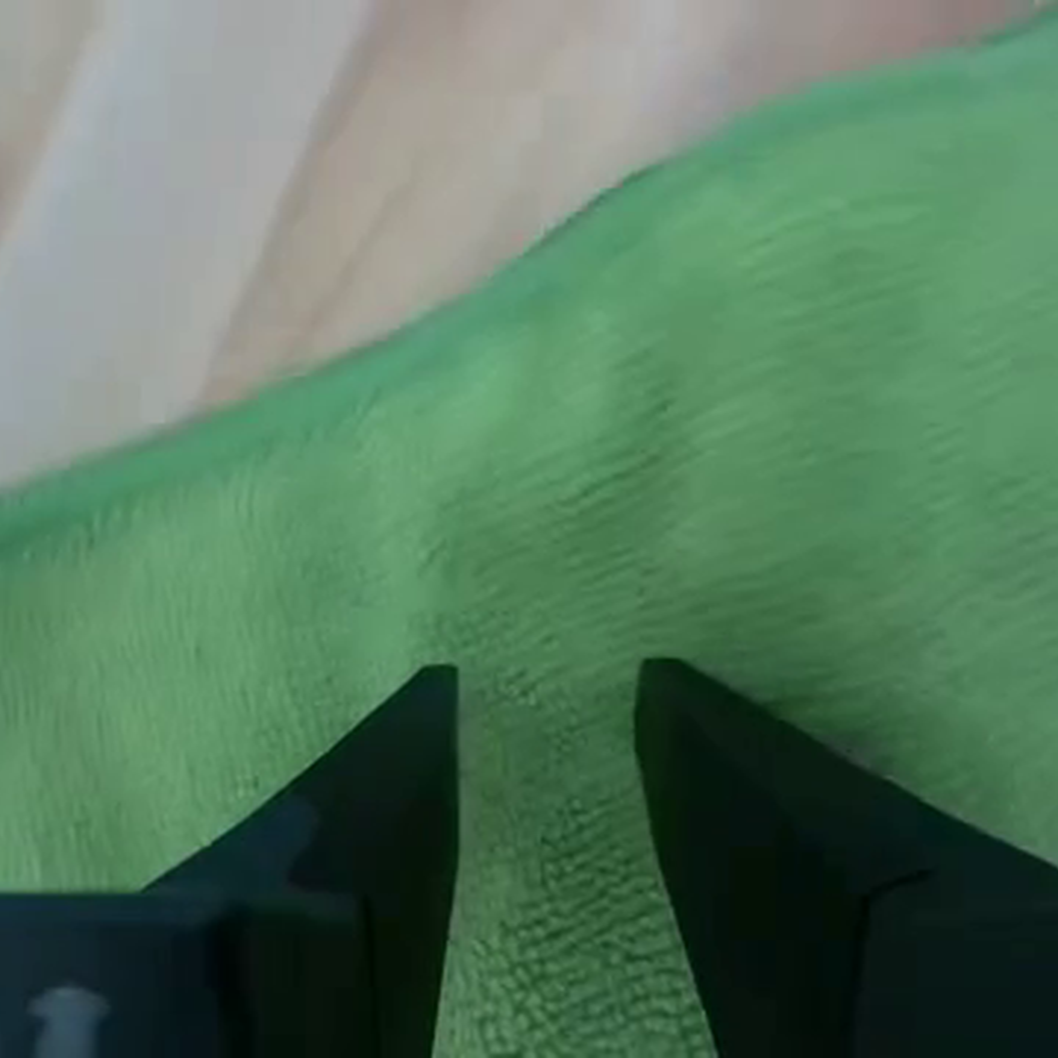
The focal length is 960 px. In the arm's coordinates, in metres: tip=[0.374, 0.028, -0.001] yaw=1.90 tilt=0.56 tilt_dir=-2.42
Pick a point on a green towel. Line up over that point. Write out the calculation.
Green towel: pixel (542, 862)
Going straight down, the gripper lands at: (550, 703)
Gap right in the image ≈ -0.001 m
Gap up in the image ≈ -0.019 m
Image right, in the arm's axes = (cos(yaw), sin(yaw)) = (cos(1.90), sin(1.90)) = (-0.323, 0.946)
Image up, in the arm's axes = (-sin(yaw), cos(yaw)) = (-0.946, -0.323)
Move = gap right * image right + gap up * image up = -0.001 * (-0.323, 0.946) + (-0.019) * (-0.946, -0.323) = (0.018, 0.005) m
Goal = tip + move = (0.374, 0.028) + (0.018, 0.005) = (0.392, 0.033) m
Distance to move = sqrt(0.018^2 + 0.005^2) = 0.019 m
Lined up before the move (within 0.02 m)? 0.019 < 0.02, so yes
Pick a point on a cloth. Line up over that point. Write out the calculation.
Cloth: pixel (542, 771)
Going straight down, the gripper lands at: (550, 703)
Gap right in the image ≈ -0.001 m
Gap up in the image ≈ -0.008 m
Image right, in the arm's axes = (cos(yaw), sin(yaw)) = (cos(1.90), sin(1.90)) = (-0.323, 0.946)
Image up, in the arm's axes = (-sin(yaw), cos(yaw)) = (-0.946, -0.323)
Move = gap right * image right + gap up * image up = -0.001 * (-0.323, 0.946) + (-0.008) * (-0.946, -0.323) = (0.008, 0.002) m
Goal = tip + move = (0.374, 0.028) + (0.008, 0.002) = (0.382, 0.030) m
Distance to move = sqrt(0.008^2 + 0.002^2) = 0.008 m
Lined up before the move (within 0.02 m)? 0.008 < 0.02, so yes
